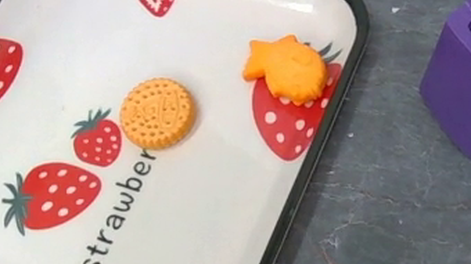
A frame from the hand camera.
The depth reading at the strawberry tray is 376 millimeters.
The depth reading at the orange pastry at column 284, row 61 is 363 millimeters.
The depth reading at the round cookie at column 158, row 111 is 372 millimeters.
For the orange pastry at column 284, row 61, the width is 38 millimeters.
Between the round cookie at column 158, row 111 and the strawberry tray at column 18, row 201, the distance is 105 millimeters.
